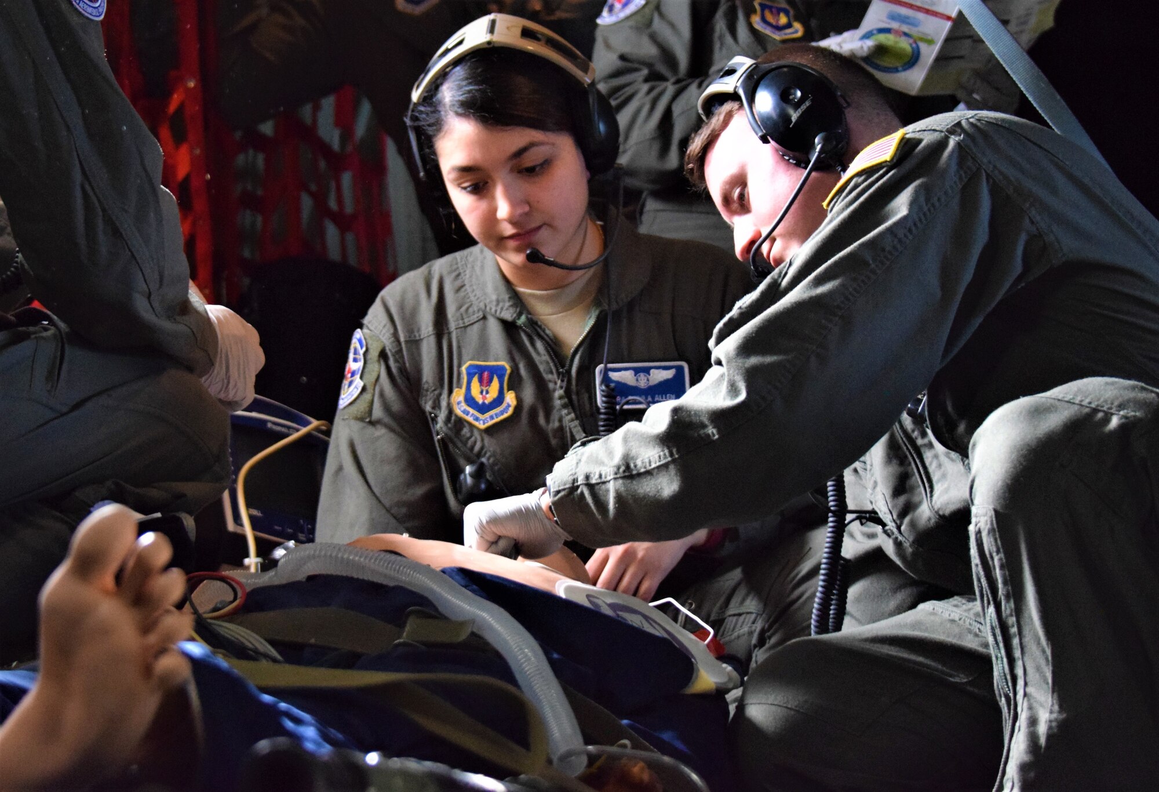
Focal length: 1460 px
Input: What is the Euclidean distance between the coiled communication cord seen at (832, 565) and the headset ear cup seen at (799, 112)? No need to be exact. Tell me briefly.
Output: Estimated: 0.4 metres.
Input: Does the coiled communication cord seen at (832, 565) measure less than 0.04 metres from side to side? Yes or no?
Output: yes
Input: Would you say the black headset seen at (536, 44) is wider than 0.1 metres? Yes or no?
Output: yes
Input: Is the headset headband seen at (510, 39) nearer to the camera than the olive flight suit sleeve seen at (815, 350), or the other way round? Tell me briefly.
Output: The olive flight suit sleeve, I think.
